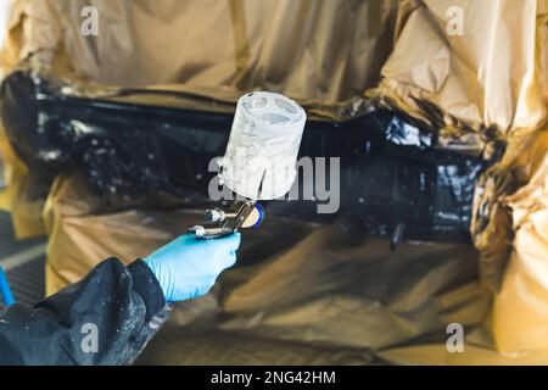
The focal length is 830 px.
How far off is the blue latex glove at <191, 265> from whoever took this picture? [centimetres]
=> ~108.4 centimetres
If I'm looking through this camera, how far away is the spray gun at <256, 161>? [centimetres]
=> ~100.8 centimetres
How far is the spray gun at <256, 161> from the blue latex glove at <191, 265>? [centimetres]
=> ~17.5 centimetres
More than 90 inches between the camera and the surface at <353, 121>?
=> no
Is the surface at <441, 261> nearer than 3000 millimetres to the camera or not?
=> yes
